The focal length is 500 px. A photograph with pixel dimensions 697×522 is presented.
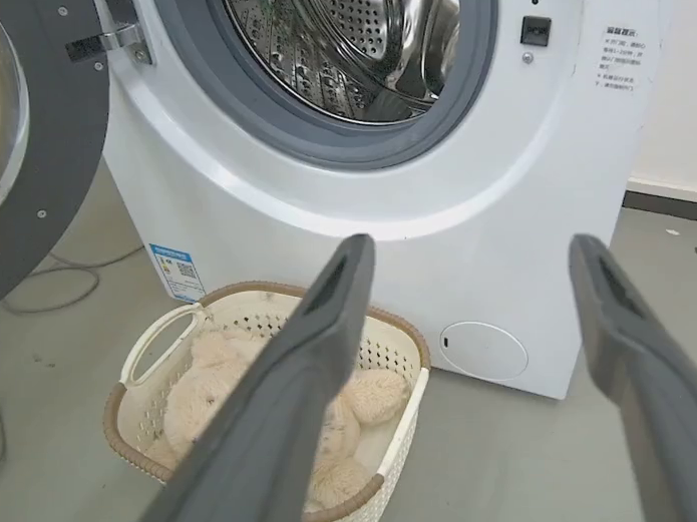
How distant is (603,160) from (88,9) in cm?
49.1

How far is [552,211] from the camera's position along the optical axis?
1.421 ft

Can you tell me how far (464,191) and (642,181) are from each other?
58.8 cm

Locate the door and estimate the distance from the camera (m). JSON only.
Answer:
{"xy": [53, 166], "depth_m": 0.525}

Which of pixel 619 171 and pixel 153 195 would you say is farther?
pixel 153 195

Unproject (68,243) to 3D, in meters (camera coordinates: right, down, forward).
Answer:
(-0.509, -0.035, 1.042)

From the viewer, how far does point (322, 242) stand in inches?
23.62

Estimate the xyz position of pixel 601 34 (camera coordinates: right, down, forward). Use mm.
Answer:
(180, -165, 318)

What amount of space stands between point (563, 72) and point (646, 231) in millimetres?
652

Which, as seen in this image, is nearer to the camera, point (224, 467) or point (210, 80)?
point (224, 467)

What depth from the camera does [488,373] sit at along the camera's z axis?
63.1 cm

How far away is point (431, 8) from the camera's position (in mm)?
742

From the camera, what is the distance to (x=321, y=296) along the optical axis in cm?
10.1

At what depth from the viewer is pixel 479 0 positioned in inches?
14.27

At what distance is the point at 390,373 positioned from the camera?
0.62 meters

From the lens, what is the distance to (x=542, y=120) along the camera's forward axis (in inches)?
15.74

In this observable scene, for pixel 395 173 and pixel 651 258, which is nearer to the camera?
pixel 395 173

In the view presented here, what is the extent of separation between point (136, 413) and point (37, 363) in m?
0.34
